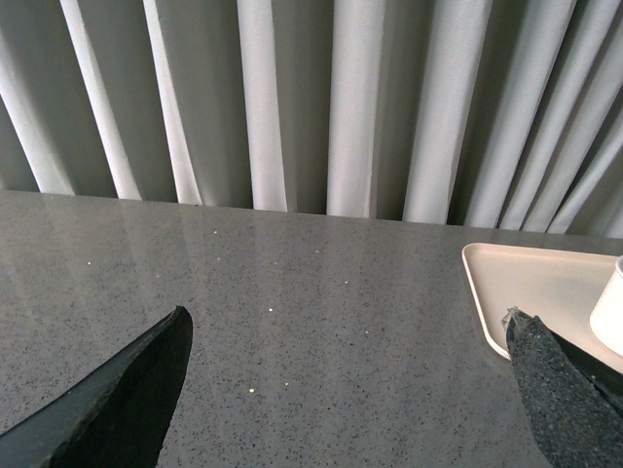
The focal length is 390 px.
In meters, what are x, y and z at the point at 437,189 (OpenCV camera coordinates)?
(0.202, -0.080, 0.617)

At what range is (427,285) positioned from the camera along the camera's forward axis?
1.659 feet

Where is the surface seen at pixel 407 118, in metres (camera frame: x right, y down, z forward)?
(0.147, -0.184, 0.587)

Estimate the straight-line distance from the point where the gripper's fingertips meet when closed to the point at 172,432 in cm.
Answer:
29.4

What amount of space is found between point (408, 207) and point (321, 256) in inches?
7.79

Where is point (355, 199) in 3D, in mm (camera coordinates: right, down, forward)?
(75, -67, 646)

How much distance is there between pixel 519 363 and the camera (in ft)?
0.30

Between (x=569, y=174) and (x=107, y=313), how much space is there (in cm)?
65.2

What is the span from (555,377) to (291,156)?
56.8cm

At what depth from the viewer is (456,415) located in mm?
345

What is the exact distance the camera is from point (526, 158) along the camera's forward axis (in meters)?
0.57

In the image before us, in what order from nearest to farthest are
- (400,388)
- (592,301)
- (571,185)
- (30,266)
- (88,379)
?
1. (88,379)
2. (400,388)
3. (592,301)
4. (30,266)
5. (571,185)

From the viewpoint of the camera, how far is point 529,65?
1.601 feet

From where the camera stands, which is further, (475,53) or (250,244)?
(250,244)

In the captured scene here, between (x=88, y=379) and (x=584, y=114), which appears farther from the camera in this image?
(x=584, y=114)

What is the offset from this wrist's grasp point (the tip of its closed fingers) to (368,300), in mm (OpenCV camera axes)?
(62, 53, 374)

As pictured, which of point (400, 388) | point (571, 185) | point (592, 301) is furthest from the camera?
point (571, 185)

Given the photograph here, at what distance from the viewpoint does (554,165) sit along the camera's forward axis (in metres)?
0.56

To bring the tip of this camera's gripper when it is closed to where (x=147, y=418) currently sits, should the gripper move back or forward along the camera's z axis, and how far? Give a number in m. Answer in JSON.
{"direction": "back", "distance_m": 0.023}

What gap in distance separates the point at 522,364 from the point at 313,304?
15.08 inches

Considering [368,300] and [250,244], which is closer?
[368,300]

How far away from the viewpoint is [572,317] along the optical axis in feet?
1.50

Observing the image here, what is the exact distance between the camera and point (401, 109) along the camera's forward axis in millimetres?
580

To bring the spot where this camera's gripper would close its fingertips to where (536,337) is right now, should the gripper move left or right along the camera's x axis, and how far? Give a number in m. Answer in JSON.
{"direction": "right", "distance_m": 0.042}

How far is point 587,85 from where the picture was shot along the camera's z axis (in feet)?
1.62

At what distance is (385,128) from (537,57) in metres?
0.21

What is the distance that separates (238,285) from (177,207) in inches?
10.34
